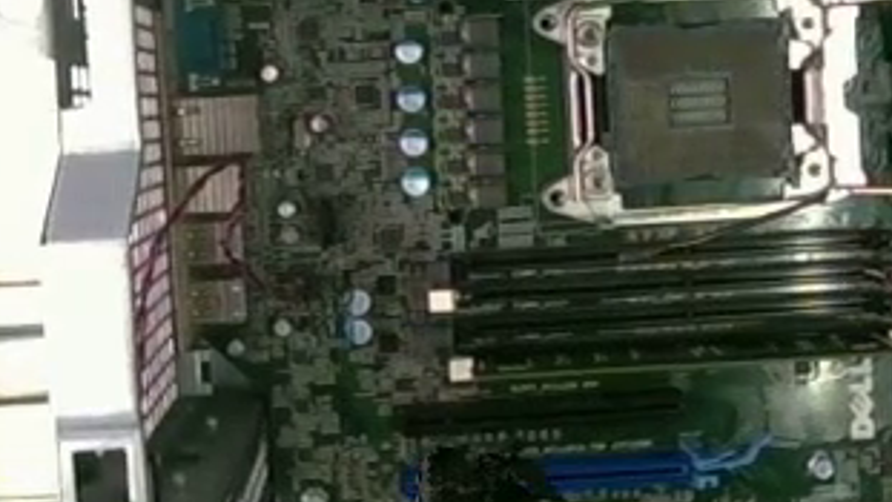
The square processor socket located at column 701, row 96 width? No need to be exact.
6 cm, roughly.

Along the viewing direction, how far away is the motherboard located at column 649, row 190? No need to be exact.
Approximately 36 cm.

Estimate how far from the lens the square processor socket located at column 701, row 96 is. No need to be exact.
36 cm from the camera.

